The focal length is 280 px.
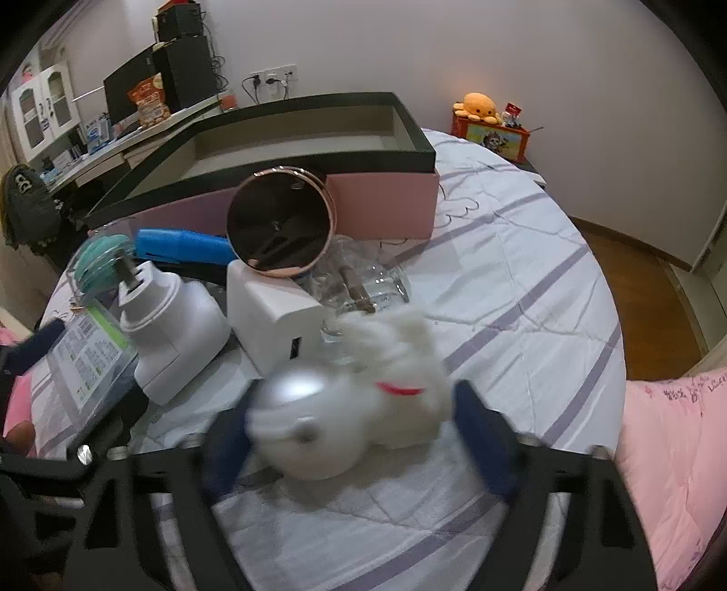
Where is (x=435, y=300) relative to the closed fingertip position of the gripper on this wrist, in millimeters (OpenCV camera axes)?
(39, -42, 13)

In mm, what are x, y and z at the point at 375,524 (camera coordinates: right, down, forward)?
(6, 78, 81)

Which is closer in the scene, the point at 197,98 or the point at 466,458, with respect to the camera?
the point at 466,458

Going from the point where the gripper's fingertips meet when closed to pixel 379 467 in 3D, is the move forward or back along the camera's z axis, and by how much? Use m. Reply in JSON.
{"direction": "back", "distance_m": 0.034}

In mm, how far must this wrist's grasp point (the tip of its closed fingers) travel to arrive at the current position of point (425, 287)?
63

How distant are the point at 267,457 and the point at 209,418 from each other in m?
0.05

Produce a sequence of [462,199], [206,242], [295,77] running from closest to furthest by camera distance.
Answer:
[206,242], [462,199], [295,77]

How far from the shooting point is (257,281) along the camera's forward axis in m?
0.11

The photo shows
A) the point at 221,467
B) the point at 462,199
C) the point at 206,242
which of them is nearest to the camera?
the point at 221,467

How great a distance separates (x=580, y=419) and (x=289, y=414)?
0.425 feet

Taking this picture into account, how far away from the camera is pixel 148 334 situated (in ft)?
0.31

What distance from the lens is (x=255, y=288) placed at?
0.11 meters

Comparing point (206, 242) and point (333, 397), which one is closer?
point (333, 397)

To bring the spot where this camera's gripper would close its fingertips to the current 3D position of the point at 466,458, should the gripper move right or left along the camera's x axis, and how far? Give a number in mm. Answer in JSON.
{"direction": "right", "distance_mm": 41}

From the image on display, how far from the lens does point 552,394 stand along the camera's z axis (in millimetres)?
105

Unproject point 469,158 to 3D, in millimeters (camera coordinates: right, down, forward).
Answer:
(118, -163, 250)

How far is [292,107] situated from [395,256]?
10.85 inches

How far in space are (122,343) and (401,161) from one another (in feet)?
0.56

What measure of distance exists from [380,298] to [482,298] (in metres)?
0.06

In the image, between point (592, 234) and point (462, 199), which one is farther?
point (592, 234)

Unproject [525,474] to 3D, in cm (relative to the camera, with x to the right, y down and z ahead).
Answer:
(4.4, 4.3, 5.5)

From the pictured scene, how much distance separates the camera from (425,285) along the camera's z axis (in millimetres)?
149

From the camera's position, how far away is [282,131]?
0.998 ft

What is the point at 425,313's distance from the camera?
137 mm

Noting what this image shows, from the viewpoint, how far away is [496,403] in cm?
10.6

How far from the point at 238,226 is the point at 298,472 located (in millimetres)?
94

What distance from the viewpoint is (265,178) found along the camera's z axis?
3.69 inches
